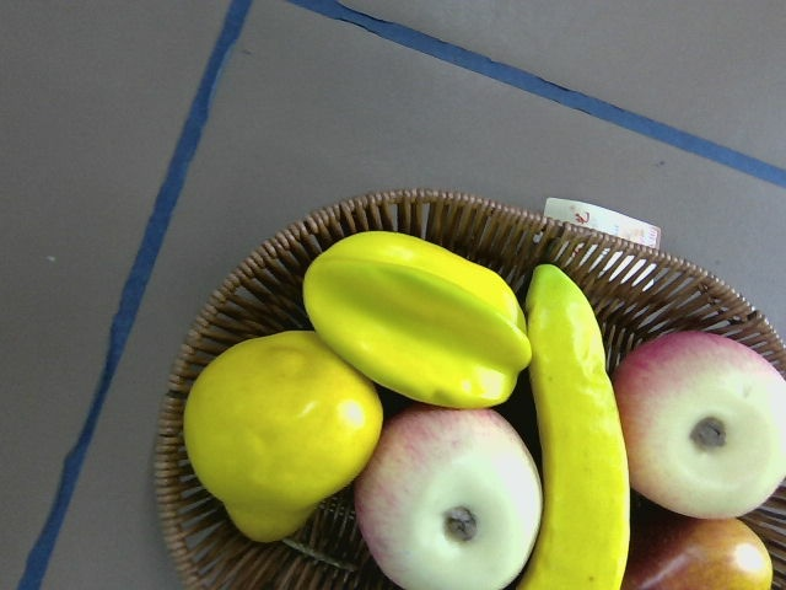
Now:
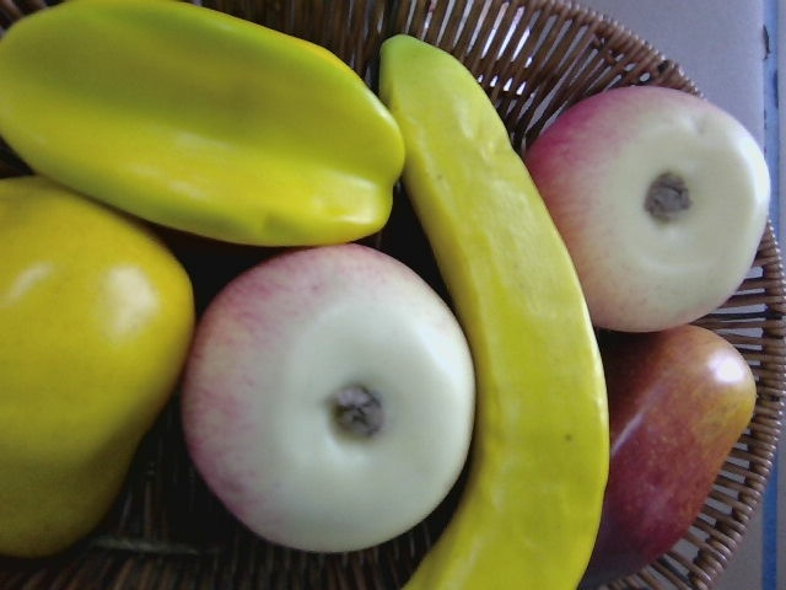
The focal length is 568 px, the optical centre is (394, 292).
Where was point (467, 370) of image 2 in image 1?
[536, 513]
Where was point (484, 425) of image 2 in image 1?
[539, 552]
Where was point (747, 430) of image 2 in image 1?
out of view
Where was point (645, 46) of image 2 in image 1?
[739, 298]
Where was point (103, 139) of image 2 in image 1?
[361, 334]
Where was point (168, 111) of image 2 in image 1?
[397, 323]
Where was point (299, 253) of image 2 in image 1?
[449, 412]
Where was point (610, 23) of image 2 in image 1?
[713, 279]
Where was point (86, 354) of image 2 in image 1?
[329, 455]
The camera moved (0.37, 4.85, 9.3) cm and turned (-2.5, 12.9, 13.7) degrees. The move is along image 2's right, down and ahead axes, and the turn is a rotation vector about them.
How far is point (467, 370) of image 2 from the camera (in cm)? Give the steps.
Match in image 1: (536, 513)
Lens distortion: small
Corrected for the turn = (536, 513) rotated by (2.5, -12.9, -13.7) degrees = (448, 454)
Disparity in y = 454 - 370 = 84 px
Pixels from centre = 454 - 292 = 162 px
Depth = (focal length * move down - pixels from centre * move ahead) / disparity = (568 * 4.85 - 162 * 9.3) / 84 = (2754.8 - 1506.6) / 84 = 1248.2 / 84 = 14.9 cm
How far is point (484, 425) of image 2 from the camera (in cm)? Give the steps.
Match in image 1: (539, 552)
Lens distortion: small
Corrected for the turn = (539, 552) rotated by (2.5, -12.9, -13.7) degrees = (459, 488)
Disparity in y = 488 - 425 = 63 px
Pixels from centre = 488 - 292 = 196 px
Depth = (focal length * move down - pixels from centre * move ahead) / disparity = (568 * 4.85 - 196 * 9.3) / 63 = (2754.8 - 1822.8) / 63 = 932 / 63 = 14.8 cm
